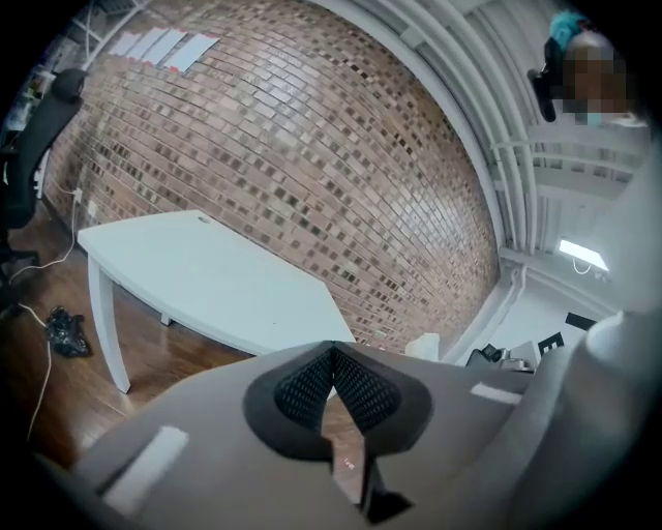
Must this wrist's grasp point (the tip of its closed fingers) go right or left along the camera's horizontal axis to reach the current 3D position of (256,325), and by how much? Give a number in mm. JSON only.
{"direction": "left", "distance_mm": 168}

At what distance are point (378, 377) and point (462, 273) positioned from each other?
2.052 meters

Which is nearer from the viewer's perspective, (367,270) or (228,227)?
(228,227)

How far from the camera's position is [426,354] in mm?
143

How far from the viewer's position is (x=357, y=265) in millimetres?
989

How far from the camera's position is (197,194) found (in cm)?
59.1

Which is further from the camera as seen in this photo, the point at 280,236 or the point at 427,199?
the point at 427,199

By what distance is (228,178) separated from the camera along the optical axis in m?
0.617

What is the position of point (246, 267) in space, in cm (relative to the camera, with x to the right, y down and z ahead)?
(-28.7, 1.4, 50.3)

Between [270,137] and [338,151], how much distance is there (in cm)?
35.4

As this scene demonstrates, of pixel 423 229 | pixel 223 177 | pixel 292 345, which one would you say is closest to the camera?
pixel 292 345

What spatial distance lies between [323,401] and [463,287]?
88.71 inches

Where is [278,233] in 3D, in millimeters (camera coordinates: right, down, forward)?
(-264, -157, 782)

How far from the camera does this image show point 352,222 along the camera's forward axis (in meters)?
0.879

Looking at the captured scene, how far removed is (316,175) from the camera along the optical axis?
0.735 meters

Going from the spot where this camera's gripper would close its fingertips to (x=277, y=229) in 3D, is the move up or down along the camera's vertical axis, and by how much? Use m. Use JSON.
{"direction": "up", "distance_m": 0.231}

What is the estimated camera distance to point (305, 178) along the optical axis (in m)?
0.728

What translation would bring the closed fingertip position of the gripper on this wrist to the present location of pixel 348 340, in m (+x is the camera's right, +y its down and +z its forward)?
(0.056, 0.211, 0.394)

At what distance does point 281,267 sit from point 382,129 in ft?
3.201

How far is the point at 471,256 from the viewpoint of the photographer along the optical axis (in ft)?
4.656

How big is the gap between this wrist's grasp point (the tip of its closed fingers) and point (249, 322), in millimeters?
276

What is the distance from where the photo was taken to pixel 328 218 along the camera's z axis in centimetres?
83.4

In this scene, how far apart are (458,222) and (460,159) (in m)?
0.557

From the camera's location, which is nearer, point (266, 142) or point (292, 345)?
point (292, 345)

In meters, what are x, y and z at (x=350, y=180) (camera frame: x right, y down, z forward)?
(0.113, -0.455, 0.793)

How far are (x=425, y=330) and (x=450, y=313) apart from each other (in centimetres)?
46.5

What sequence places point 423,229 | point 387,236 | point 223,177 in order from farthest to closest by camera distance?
point 423,229 > point 387,236 > point 223,177
